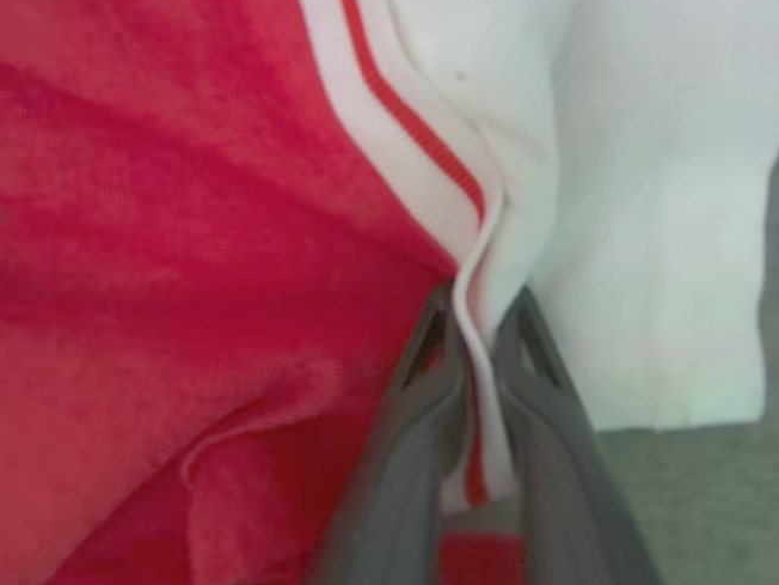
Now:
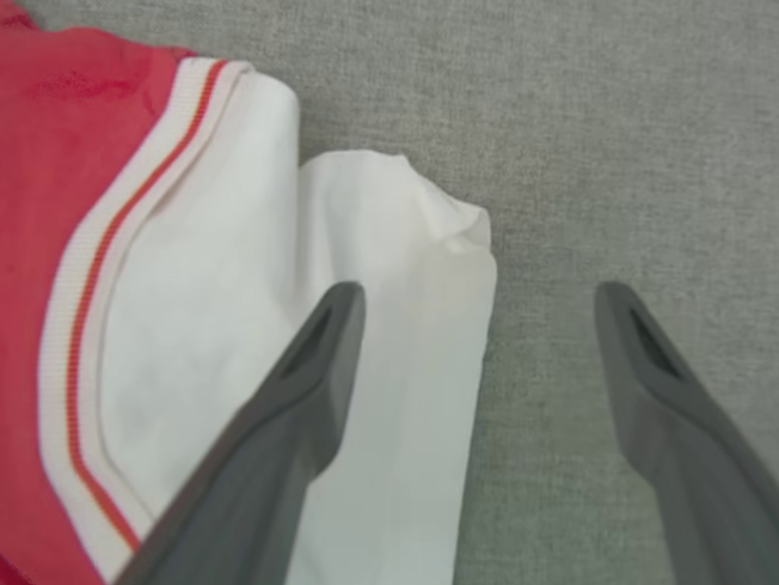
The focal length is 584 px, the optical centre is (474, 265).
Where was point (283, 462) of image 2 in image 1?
on the gripper
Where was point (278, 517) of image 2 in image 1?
on the gripper
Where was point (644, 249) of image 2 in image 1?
out of view
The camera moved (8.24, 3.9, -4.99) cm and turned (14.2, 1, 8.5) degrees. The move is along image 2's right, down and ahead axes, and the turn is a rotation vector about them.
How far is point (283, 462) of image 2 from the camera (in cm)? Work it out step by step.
In image 1: it moves with the camera, so can't triangulate
Estimated depth ≈ 7.3 cm
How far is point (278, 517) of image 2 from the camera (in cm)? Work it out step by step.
In image 1: it moves with the camera, so can't triangulate
Estimated depth ≈ 6.9 cm
